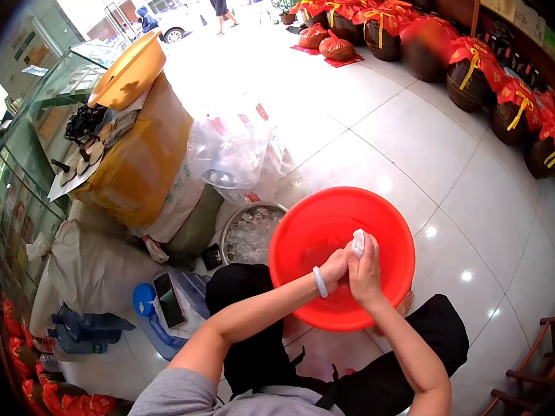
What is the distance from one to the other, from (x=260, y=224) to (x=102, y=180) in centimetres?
55.9

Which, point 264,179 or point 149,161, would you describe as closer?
point 149,161

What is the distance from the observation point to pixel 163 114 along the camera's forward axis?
0.541 meters

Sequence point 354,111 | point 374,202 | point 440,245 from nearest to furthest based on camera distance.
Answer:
point 374,202 → point 440,245 → point 354,111

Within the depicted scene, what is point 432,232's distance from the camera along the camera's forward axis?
678mm

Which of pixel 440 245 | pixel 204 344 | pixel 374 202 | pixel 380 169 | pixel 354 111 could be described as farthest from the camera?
pixel 354 111

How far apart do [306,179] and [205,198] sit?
452 mm

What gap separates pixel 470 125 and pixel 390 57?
2.277 ft

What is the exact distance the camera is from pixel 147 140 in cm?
50.1

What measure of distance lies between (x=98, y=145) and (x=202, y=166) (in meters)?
0.423

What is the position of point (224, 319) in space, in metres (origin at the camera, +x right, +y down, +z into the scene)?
(-0.087, 0.180, 0.302)

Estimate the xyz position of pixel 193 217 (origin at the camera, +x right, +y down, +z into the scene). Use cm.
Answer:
(-34.1, 3.8, 81.5)

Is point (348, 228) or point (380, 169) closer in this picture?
point (348, 228)

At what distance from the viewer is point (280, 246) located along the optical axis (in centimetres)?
55.3

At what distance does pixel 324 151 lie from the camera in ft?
3.203

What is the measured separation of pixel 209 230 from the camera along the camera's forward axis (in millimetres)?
895

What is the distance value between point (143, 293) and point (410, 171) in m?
1.144

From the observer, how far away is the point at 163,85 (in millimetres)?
522

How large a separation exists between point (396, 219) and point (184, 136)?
28.21 inches

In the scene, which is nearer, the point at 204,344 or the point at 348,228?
the point at 204,344

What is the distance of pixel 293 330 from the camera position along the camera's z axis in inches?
26.69

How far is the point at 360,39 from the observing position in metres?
1.099

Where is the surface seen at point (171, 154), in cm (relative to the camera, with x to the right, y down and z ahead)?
(-35.0, -17.5, 62.4)
